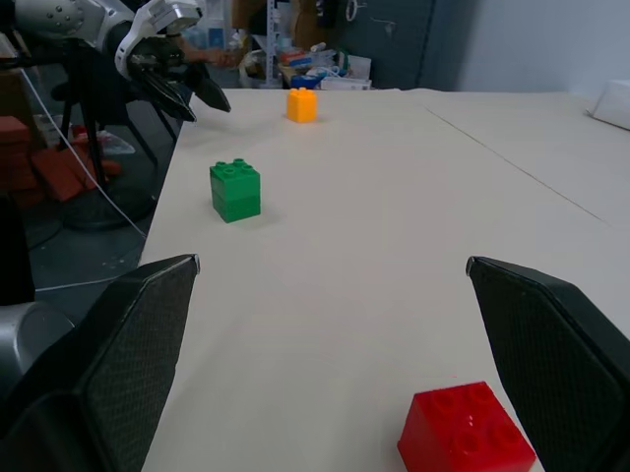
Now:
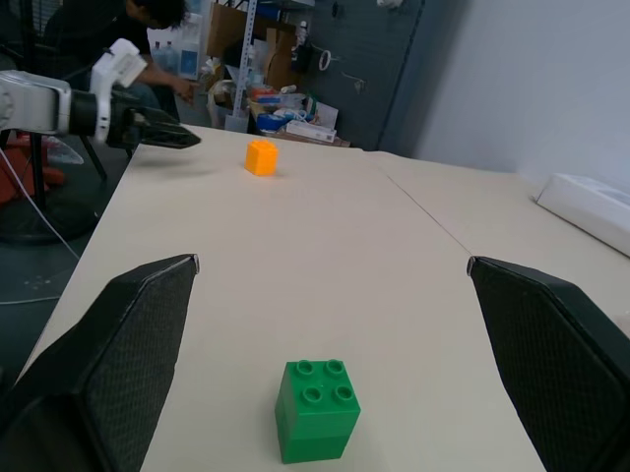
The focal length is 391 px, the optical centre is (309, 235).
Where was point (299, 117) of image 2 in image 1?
[332, 73]
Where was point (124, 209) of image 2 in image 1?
[185, 163]
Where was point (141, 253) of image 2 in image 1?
[206, 194]
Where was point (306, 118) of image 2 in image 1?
[339, 73]
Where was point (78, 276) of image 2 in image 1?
[158, 215]
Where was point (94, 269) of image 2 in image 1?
[170, 209]
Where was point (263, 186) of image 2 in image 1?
[306, 131]
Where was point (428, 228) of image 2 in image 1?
[474, 150]
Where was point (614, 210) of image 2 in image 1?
out of view
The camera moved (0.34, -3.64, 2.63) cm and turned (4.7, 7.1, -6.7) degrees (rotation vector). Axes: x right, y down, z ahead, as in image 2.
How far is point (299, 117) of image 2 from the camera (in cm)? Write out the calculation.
Same point in image 1: (332, 73)
Lens distortion: small
Without the rotation = (332, 73) rotated by (-4.7, -7.1, 6.7) degrees = (300, 111)
Parallax in y = 111 - 117 = -6 px, too small to triangulate
Estimated depth ≈ 149.5 cm
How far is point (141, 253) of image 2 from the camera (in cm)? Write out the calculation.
Same point in image 1: (206, 194)
Lens distortion: small
Without the rotation = (206, 194) rotated by (-4.7, -7.1, 6.7) degrees = (157, 210)
Parallax in y = 210 - 253 = -43 px
Pixels from centre = 210 - 235 = -25 px
Depth = (focal length × move down - pixels from centre × move ahead) / parallax = (391 × (-3.64) - (-25) × 2.63) / (-43) = (-1423.24 - (-65.75)) / (-43) = -1357.49 / (-43) = 31.6 cm
